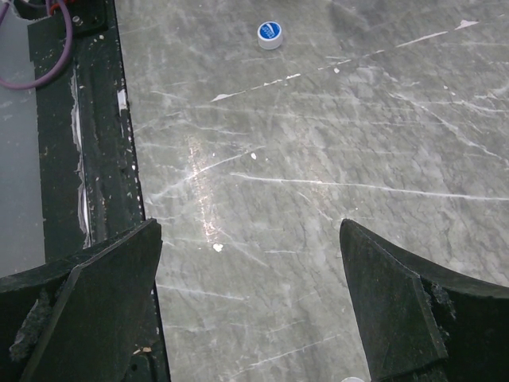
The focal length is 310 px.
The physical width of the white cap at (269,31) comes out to 0.030 metres.
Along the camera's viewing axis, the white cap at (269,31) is 0.376 metres out.
